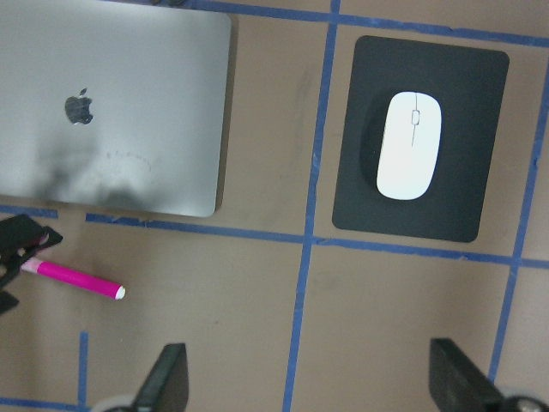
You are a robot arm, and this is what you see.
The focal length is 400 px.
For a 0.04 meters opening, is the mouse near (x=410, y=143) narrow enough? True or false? false
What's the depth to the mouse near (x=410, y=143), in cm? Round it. Roughly 41 centimeters.
